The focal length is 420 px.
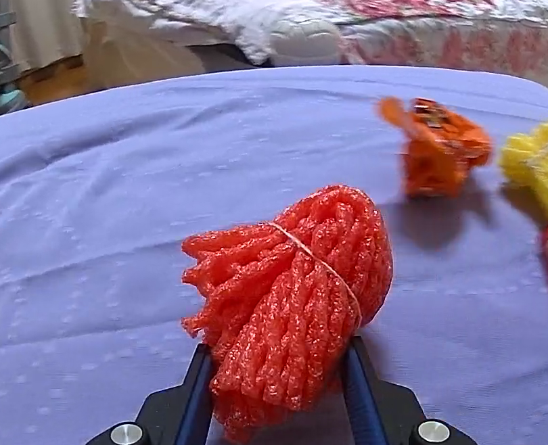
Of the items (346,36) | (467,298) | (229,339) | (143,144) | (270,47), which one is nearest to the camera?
(229,339)

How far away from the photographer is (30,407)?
13.1 centimetres

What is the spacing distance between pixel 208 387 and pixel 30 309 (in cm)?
12.1

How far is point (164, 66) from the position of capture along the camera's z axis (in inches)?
37.84

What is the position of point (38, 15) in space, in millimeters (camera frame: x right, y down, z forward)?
(-1490, -1350, 2099)

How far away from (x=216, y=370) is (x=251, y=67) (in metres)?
0.53

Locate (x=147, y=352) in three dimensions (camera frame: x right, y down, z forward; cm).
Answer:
(-5.0, 5.0, 15.2)

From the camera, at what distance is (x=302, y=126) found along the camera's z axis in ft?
0.91

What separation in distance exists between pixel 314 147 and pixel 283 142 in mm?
21

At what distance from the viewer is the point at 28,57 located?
7.316ft

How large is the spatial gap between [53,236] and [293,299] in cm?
16.2

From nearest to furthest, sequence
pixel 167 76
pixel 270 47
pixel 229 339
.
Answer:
pixel 229 339 < pixel 270 47 < pixel 167 76

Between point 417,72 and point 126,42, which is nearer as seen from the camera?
point 417,72

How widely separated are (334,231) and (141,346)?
0.09m

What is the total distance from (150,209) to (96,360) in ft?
0.30

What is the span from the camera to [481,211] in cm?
20.7

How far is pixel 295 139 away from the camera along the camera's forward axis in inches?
10.46

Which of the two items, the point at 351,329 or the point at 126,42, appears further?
the point at 126,42

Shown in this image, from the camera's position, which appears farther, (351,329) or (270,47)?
(270,47)

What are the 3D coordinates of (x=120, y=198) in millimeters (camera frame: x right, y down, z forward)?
(-88, -15, 228)

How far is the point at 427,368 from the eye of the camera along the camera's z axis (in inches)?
5.56

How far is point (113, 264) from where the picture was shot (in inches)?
7.42

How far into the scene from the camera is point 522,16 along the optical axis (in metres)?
0.81
